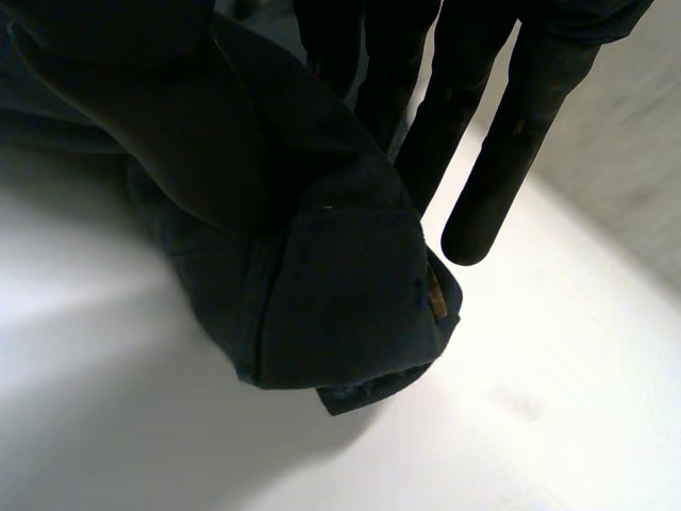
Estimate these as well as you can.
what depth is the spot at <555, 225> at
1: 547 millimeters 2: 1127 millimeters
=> 1
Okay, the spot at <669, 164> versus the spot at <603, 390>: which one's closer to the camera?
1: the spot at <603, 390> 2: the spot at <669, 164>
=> 1
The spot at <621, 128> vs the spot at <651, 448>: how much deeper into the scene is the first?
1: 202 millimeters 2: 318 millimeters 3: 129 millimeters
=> 2
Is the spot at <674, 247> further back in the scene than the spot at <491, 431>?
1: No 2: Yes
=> 2
